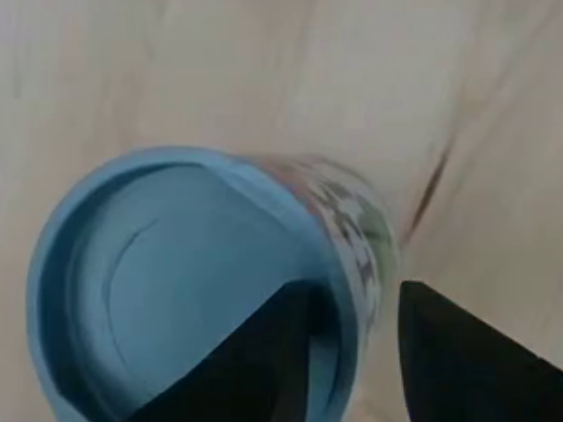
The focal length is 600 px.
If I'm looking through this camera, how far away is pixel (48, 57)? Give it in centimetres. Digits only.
20
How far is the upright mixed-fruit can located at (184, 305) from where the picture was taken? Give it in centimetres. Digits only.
11
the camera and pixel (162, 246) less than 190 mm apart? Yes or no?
Yes
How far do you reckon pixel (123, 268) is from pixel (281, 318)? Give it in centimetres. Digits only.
4
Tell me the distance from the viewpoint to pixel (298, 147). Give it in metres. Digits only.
0.18
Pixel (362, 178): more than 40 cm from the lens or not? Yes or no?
No
